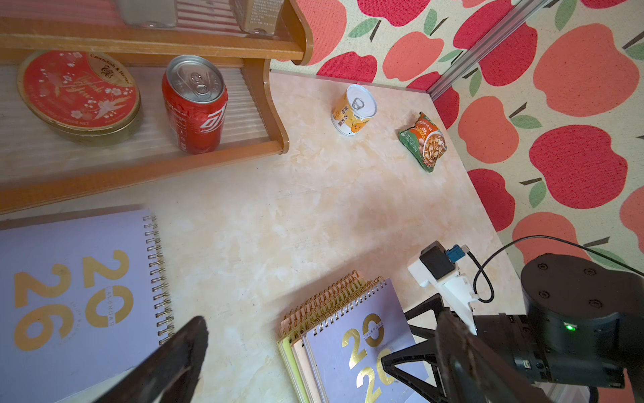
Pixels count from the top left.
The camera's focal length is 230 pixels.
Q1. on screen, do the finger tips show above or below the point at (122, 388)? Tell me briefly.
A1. In the picture, the finger tips are above the point at (122, 388).

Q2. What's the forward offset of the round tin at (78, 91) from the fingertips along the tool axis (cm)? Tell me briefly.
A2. I'd say 20.7 cm.

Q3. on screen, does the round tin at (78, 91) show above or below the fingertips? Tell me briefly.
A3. In the image, the round tin at (78, 91) is above the fingertips.

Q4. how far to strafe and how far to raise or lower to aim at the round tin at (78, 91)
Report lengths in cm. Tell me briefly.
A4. 26.2 cm to the left and 7.4 cm up, then it's aligned.

